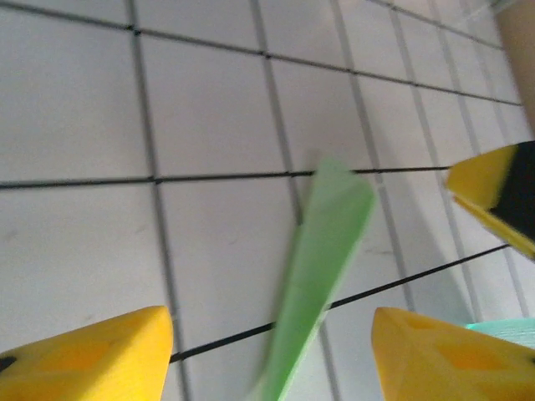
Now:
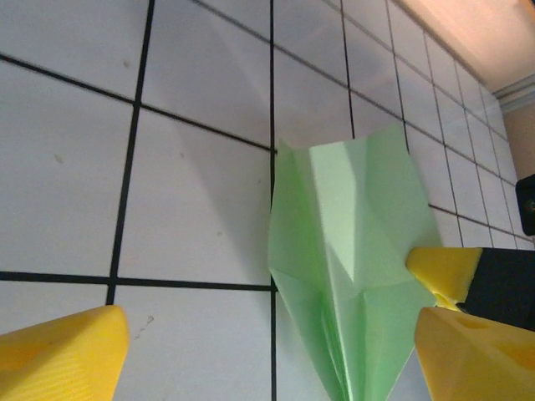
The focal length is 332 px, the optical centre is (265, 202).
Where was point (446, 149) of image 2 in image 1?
[419, 88]
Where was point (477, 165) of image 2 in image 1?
[463, 95]
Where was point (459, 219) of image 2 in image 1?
[442, 171]
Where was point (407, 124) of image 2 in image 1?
[356, 74]
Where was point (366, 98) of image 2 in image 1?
[294, 59]
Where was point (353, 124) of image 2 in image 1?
[277, 101]
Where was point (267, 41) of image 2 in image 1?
[127, 29]
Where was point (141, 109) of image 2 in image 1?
out of view
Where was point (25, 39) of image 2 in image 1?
out of view
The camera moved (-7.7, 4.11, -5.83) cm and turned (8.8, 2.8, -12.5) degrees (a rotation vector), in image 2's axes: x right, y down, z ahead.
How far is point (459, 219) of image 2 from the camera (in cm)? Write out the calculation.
In image 1: (442, 171)
Lens distortion: small
Without the rotation = (442, 171) rotated by (-8.8, -2.8, 12.5) degrees = (420, 258)
Shift in x = 420 - 459 = -39 px
Pixels from centre = 420 - 265 = 155 px
Depth = (focal length × move right - pixels from centre × move ahead) / shift = (332 × (-7.7) - 155 × (-5.83)) / (-39) = (-2556.4 - (-903.65)) / (-39) = -1652.75 / (-39) = 42.4 cm
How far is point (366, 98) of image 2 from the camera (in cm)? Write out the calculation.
In image 1: (294, 59)
Lens distortion: small
Without the rotation = (294, 59) rotated by (-8.8, -2.8, 12.5) degrees = (300, 124)
Shift in x = 300 - 366 = -66 px
Pixels from centre = 300 - 265 = 35 px
Depth = (focal length × move right - pixels from centre × move ahead) / shift = (332 × (-7.7) - 35 × (-5.83)) / (-66) = (-2556.4 - (-204.05)) / (-66) = -2352.35 / (-66) = 35.6 cm
